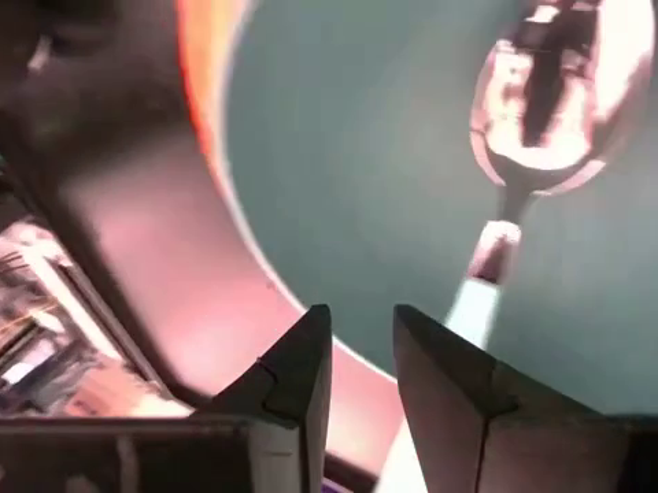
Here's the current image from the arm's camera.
Along the viewing direction, how far away is pixel (x=251, y=193)?
Options: 97.7 cm | 25.6 cm | 50.0 cm | 13.1 cm
13.1 cm
Which one's nearer, pixel (x=132, y=85) or pixel (x=126, y=159)?
Options: pixel (x=126, y=159) | pixel (x=132, y=85)
pixel (x=132, y=85)
what is distance of pixel (x=485, y=382) to the camera
Options: 6.7 cm | 3.9 cm | 2.3 cm | 1.3 cm
6.7 cm
Which lies at a shorter distance from the camera: pixel (x=163, y=81) or pixel (x=544, y=399)?
Options: pixel (x=544, y=399) | pixel (x=163, y=81)
pixel (x=544, y=399)
